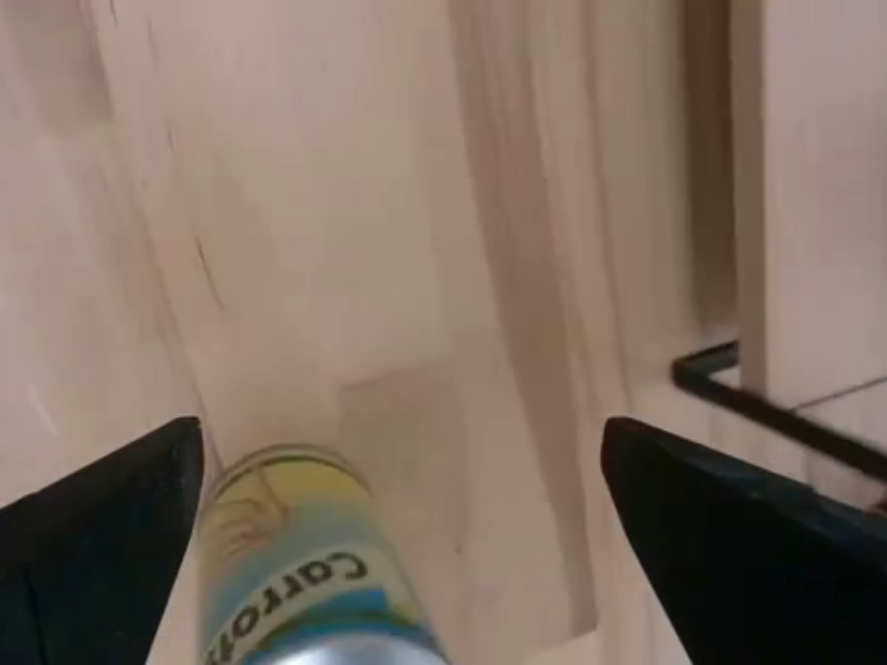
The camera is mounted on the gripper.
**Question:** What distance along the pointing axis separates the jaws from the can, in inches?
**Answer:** 0.6

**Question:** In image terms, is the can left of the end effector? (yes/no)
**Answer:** Yes

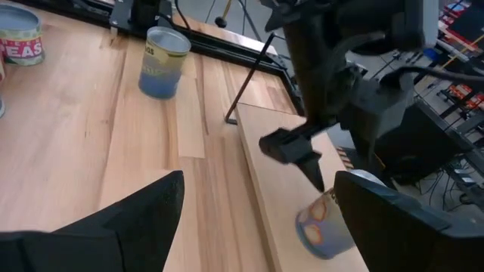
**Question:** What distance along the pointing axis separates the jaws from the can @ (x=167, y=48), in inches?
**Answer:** 11.5

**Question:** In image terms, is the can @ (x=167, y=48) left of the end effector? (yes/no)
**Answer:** Yes

